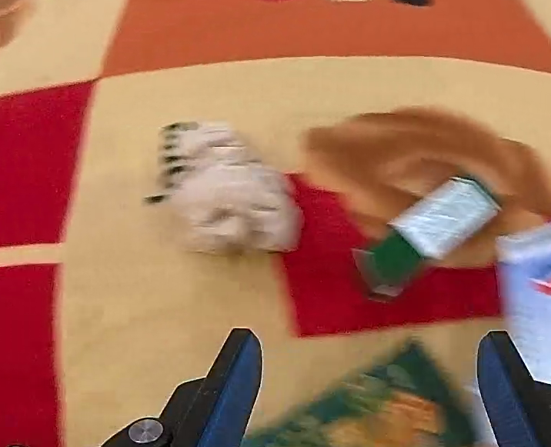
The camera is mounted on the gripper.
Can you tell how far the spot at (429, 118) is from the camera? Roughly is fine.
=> 26 cm
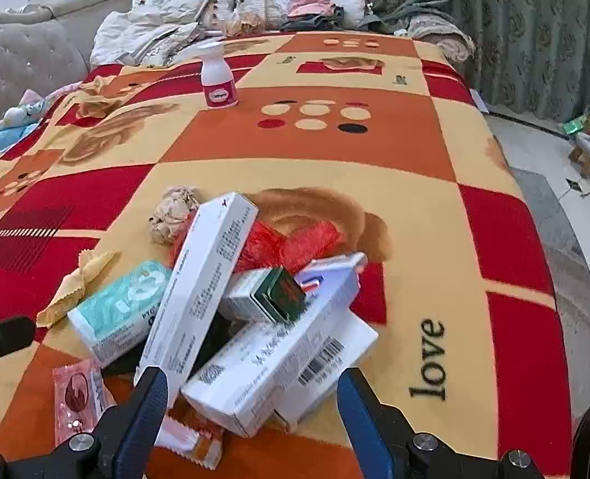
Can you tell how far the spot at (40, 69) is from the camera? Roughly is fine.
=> 102 cm
